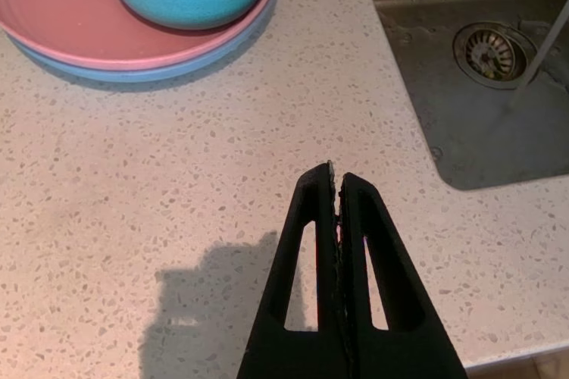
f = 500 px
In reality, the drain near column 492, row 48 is 104 mm wide.
